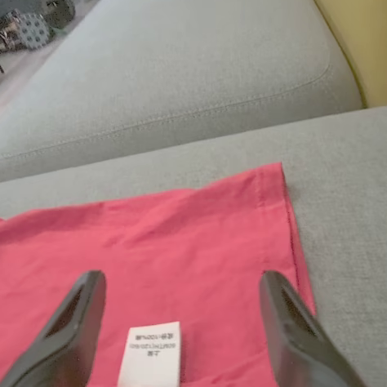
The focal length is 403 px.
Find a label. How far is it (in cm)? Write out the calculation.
Location: (150, 355)
Endpoints: (123, 354), (180, 357)
Size in the image = sqrt((180 - 123)^2 + (357 - 354)^2) = 57 px
Real size: about 2.7 cm
Distance from the camera = focal length * real size / size in the image = 403 * 2.7 / 57 = 19.1 cm
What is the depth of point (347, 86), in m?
0.48
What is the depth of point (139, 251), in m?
0.24
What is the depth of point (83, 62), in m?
0.66
